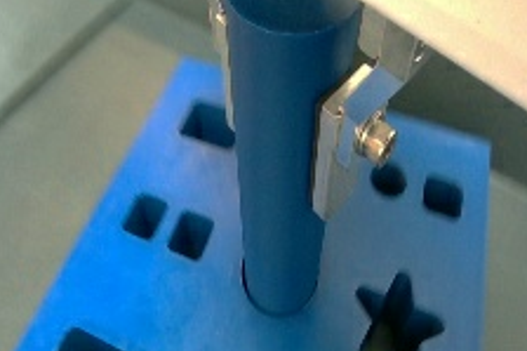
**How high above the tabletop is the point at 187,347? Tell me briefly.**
Its height is 50 mm.

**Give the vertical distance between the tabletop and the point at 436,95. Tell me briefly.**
Its height is 32 mm.

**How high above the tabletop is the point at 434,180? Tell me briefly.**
It's 46 mm up.

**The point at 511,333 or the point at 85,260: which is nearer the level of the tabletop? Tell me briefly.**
The point at 511,333 is lower.

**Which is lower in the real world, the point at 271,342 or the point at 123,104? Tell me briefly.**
The point at 123,104 is lower.

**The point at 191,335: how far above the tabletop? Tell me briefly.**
Its height is 50 mm.

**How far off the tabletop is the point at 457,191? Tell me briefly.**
It's 45 mm up.

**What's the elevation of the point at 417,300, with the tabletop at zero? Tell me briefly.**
Its height is 49 mm.

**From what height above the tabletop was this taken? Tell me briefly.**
It's 232 mm up.

